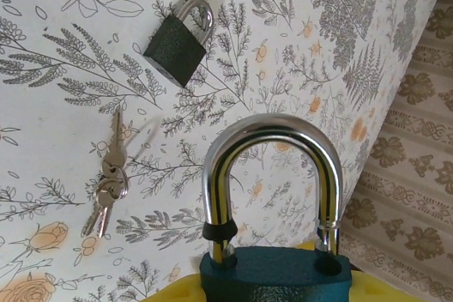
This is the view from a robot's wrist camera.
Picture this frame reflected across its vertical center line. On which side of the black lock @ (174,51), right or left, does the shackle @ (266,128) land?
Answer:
left
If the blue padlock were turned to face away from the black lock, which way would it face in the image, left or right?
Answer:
right
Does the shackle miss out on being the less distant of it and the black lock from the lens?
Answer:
no
